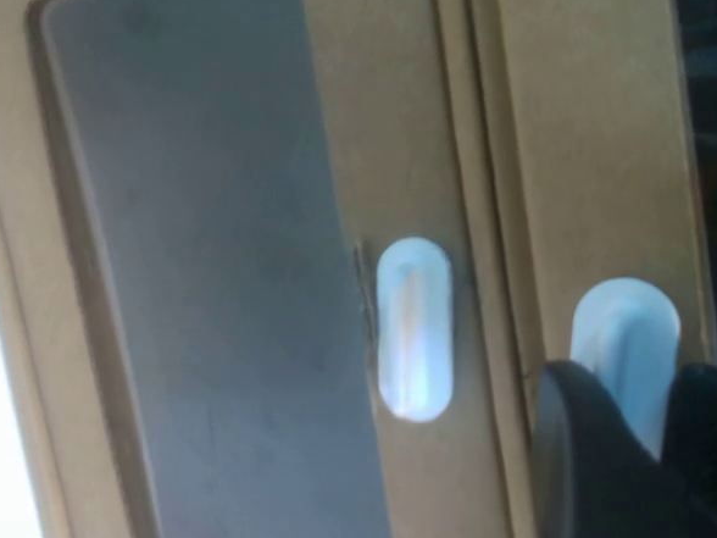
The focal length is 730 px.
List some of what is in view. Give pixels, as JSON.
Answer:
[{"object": "dark label", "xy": [199, 281]}]

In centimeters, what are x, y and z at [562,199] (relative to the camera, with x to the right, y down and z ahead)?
(3.4, -1.1, 12.2)

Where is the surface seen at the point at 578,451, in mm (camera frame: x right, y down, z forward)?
(26, 21, 87)

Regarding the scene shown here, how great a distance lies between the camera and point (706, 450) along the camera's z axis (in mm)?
102

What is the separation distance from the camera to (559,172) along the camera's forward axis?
12.2 centimetres

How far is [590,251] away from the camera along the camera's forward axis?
12.2 cm

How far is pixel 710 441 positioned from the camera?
0.331 feet

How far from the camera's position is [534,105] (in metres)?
0.121

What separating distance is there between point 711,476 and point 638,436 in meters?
0.020

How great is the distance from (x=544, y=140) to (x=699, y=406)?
0.154 ft

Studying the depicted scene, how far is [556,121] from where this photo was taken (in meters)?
0.121

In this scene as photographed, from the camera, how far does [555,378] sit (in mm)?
112

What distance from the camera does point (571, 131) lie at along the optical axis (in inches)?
4.73
